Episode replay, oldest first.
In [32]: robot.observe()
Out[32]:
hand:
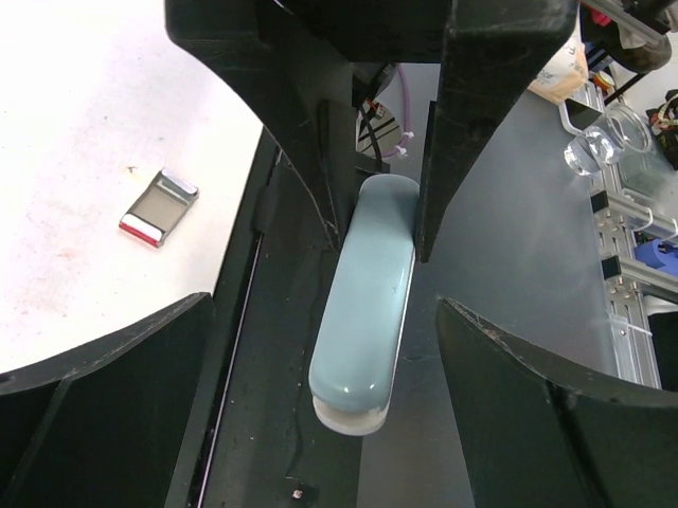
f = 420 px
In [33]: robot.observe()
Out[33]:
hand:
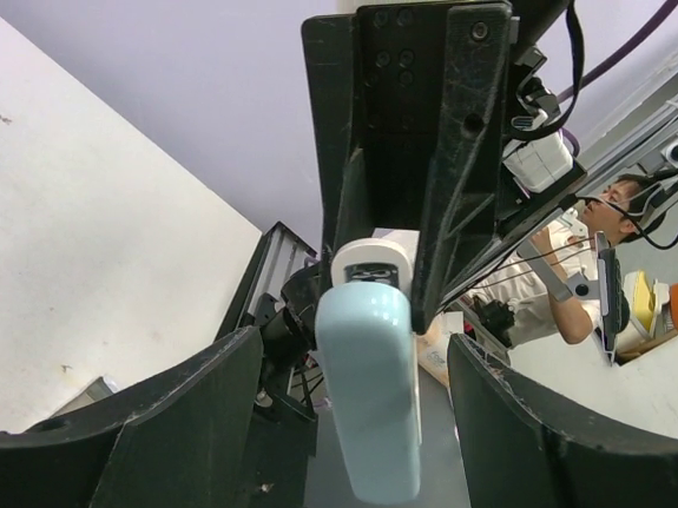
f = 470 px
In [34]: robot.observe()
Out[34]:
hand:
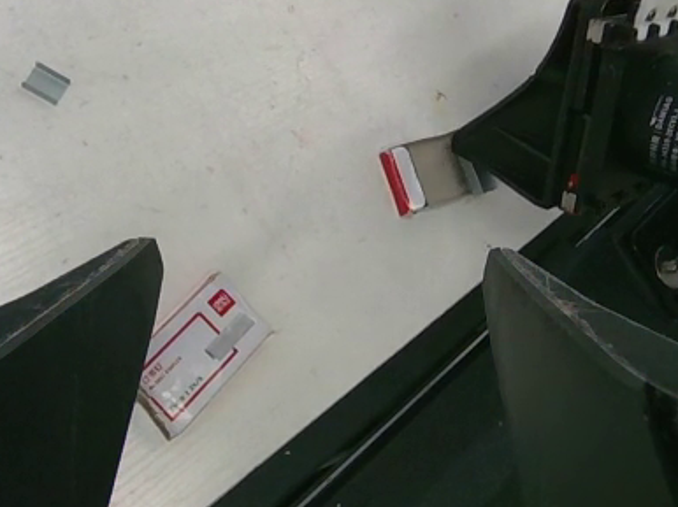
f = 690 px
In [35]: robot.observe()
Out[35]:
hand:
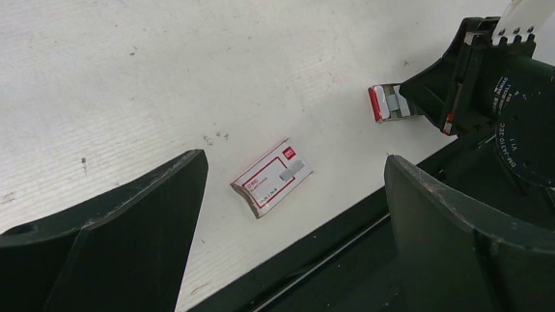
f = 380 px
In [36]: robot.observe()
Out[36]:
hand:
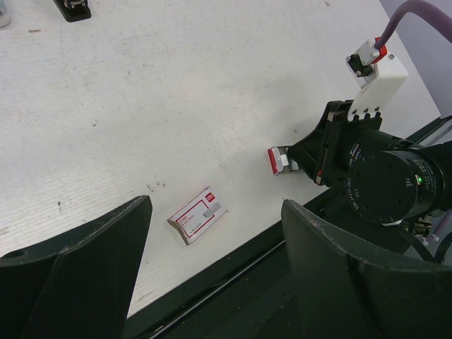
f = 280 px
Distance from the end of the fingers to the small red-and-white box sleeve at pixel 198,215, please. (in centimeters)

19.4

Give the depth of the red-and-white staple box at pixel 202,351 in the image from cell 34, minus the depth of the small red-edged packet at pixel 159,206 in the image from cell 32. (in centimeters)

-7.7

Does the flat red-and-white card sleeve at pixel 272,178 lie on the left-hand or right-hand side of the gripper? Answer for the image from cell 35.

left

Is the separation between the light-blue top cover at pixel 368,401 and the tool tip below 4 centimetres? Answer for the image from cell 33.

Yes.

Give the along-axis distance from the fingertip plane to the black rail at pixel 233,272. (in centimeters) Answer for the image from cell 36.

4.5

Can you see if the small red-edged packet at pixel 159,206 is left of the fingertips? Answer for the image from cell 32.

Yes.

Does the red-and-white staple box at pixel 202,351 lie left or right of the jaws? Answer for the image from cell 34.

left

